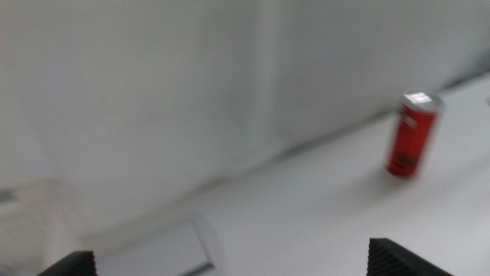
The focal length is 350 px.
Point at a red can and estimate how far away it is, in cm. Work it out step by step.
Location: (423, 103)
Opposite edges: (399, 175), (425, 91)
Apparent span = sqrt((425 - 399)**2 + (175 - 91)**2) = 88 px
Actual span ~ 13.3 cm
Depth = focal length * actual span / apparent span = 350 * 13.3 / 88 = 52.9 cm
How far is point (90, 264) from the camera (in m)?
0.104
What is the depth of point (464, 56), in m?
0.742
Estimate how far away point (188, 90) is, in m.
0.458
